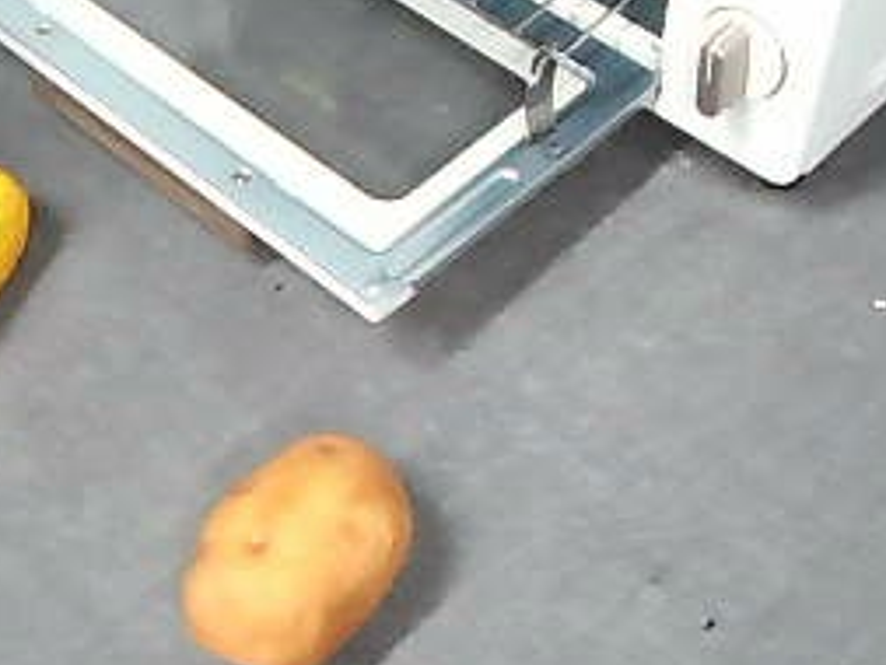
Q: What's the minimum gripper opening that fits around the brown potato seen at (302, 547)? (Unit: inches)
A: Probably around 2.4 inches.
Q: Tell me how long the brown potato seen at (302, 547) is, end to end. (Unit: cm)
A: Looks like 8.7 centimeters.
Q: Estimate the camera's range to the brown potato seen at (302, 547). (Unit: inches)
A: It's roughly 19.8 inches from the lens.
